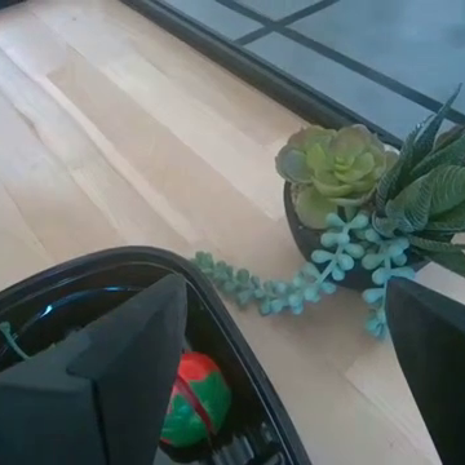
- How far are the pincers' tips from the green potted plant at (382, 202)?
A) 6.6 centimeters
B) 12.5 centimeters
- B
